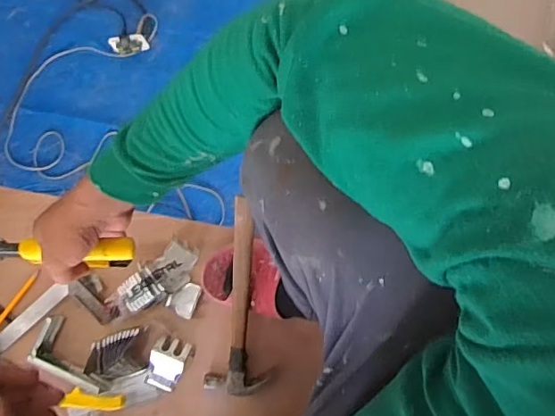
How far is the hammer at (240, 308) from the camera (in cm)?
75.4
